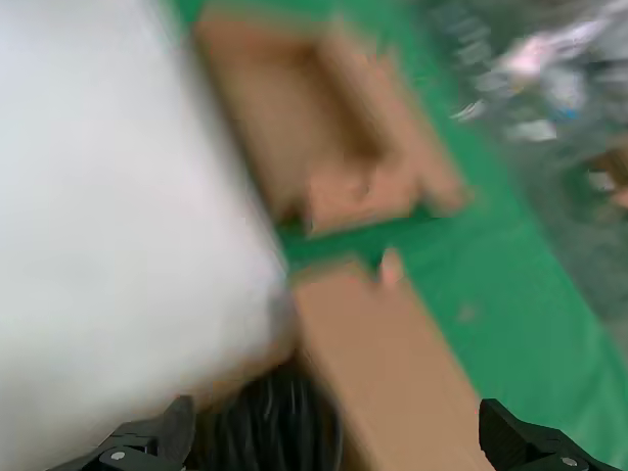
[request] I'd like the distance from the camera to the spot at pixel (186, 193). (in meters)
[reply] 0.357 m
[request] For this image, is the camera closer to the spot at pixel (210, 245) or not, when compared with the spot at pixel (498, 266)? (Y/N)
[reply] Y
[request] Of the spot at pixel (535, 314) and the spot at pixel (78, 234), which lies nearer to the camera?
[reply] the spot at pixel (78, 234)
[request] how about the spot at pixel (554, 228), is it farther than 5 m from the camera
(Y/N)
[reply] N
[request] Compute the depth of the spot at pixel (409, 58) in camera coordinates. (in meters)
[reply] 0.806 m
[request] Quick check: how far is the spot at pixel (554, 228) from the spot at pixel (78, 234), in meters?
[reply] 3.170 m
